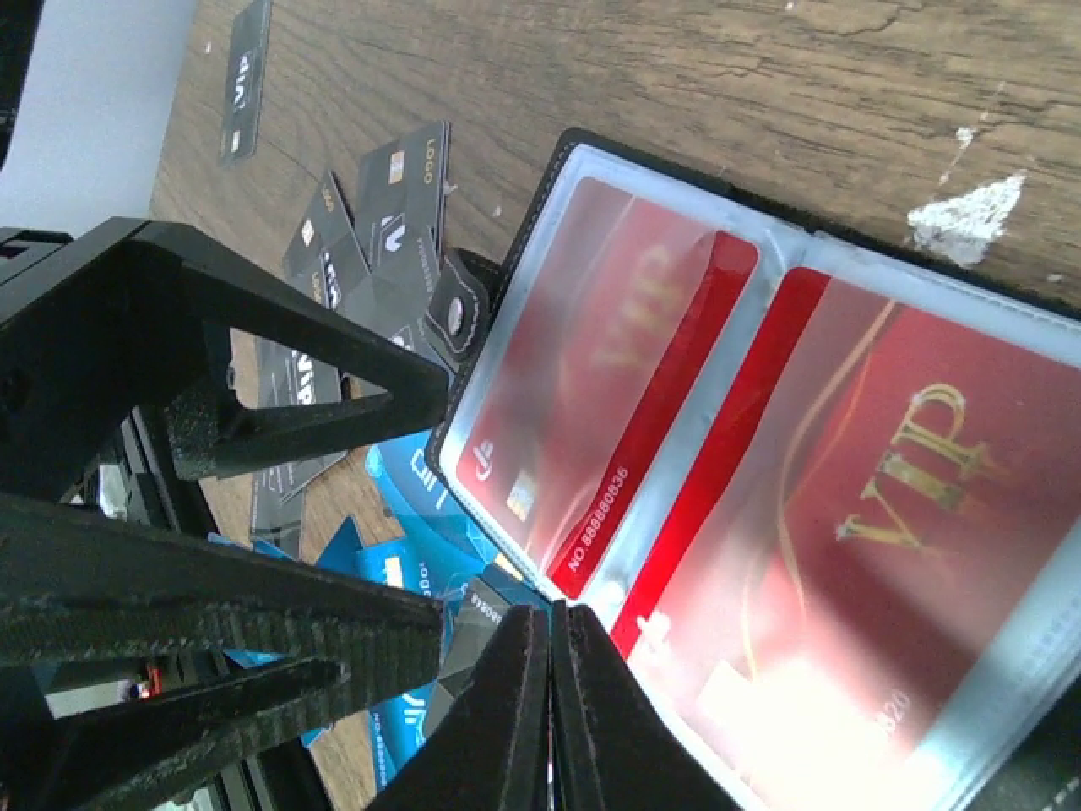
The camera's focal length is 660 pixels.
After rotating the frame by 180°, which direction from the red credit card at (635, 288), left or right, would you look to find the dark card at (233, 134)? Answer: right
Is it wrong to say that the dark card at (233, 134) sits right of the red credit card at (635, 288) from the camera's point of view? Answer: yes
